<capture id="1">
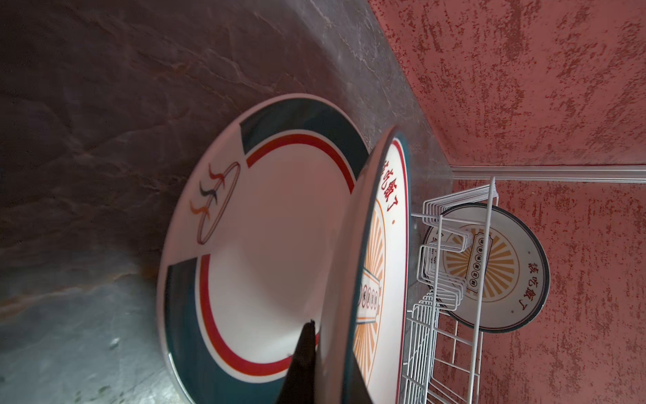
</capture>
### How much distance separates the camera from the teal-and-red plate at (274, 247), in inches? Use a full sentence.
Seen from the camera, the teal-and-red plate at (274, 247) lies at a depth of 6.1 inches.

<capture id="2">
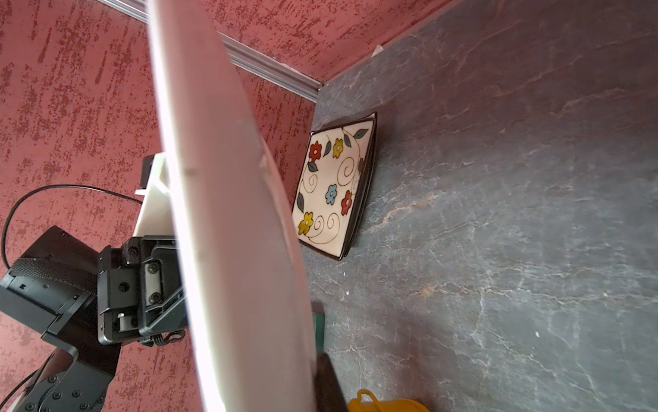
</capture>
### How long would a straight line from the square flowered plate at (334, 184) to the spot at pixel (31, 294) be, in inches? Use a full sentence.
The direct distance between the square flowered plate at (334, 184) and the spot at pixel (31, 294) works out to 16.0 inches.

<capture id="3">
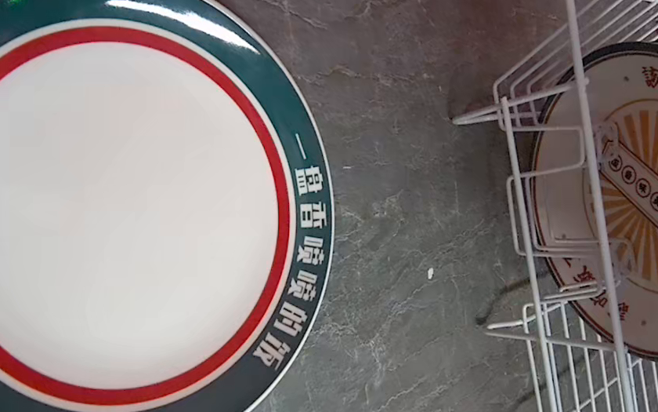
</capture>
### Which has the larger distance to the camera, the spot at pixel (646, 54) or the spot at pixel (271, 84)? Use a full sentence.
Out of the spot at pixel (646, 54) and the spot at pixel (271, 84), the one further from the camera is the spot at pixel (646, 54).

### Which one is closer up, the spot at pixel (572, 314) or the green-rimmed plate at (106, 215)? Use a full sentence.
In this photo, of the spot at pixel (572, 314) and the green-rimmed plate at (106, 215), the one closer to the camera is the green-rimmed plate at (106, 215).

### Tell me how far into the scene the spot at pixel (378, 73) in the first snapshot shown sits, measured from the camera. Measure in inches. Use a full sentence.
Seen from the camera, the spot at pixel (378, 73) in the first snapshot shown lies at a depth of 10.6 inches.

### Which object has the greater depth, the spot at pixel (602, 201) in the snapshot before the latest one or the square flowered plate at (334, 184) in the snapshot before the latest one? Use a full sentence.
Ranking the spot at pixel (602, 201) in the snapshot before the latest one and the square flowered plate at (334, 184) in the snapshot before the latest one by depth, the farther comes out as the square flowered plate at (334, 184) in the snapshot before the latest one.

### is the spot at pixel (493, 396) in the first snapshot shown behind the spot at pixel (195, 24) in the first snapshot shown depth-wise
yep

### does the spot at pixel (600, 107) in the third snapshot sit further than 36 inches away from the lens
nope

